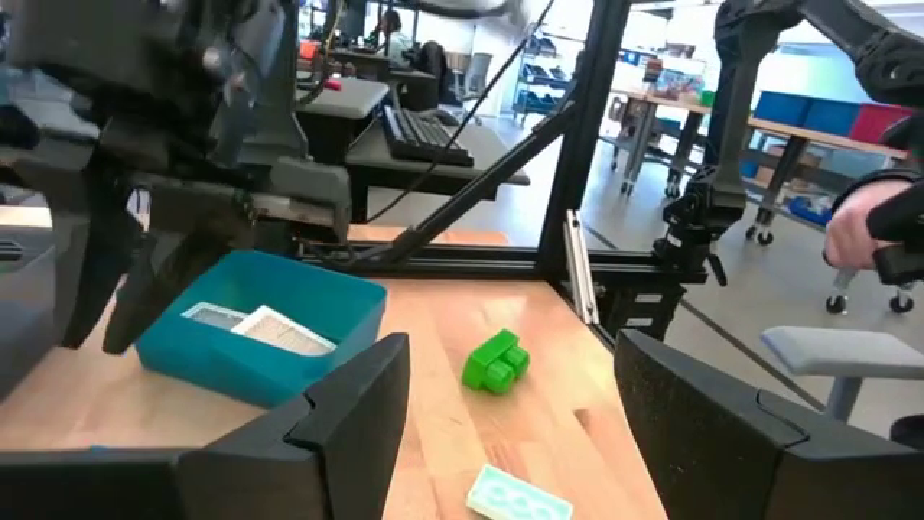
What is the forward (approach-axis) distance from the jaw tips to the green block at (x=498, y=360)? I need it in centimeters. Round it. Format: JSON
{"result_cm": 27}

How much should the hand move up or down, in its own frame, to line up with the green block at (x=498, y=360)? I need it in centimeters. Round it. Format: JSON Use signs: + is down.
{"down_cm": 17}

